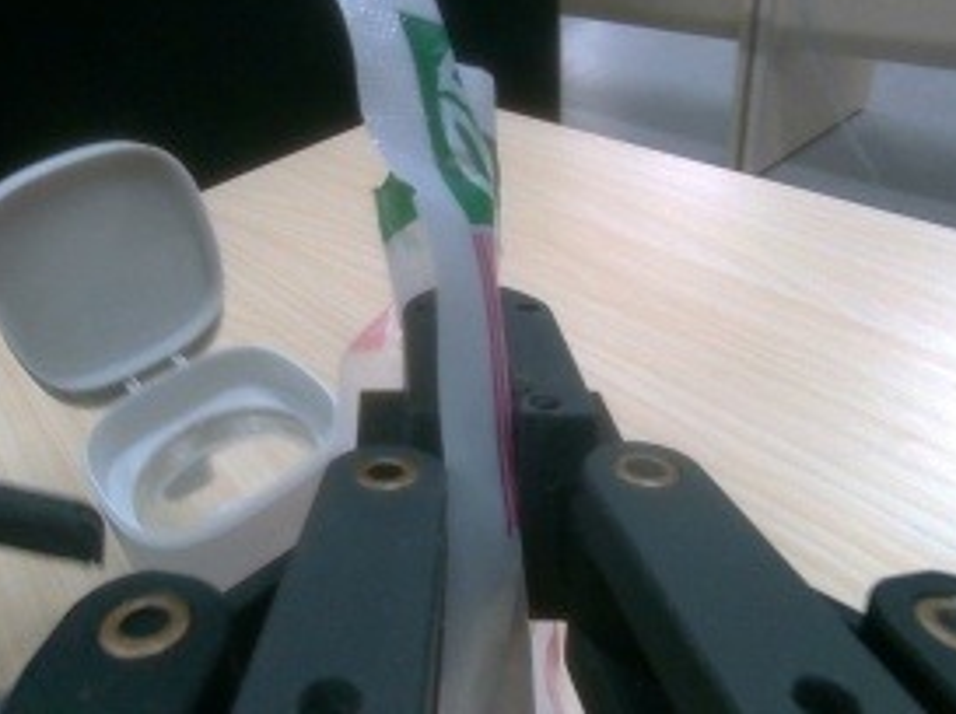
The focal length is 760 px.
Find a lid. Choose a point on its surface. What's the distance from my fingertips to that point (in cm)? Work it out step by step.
Where the fingertips would meet: pixel (458, 338), depth ~ 11.2 cm
Lid: pixel (92, 250), depth ~ 23.8 cm
Ahead = object depth - fingertip depth = 23.8 - 11.2 = 12.6 cm
Right of the fingertips ~ -10.4 cm
Down from the fingertips ~ -2.0 cm
Total distance = sqrt(ahead**2 + right**2 + down**2) = sqrt(12.6**2 + (-10.4)**2 + (-2.0)**2) = 16.5 cm
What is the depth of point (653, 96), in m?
2.34
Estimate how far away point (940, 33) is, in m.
1.45
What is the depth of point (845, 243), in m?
0.45
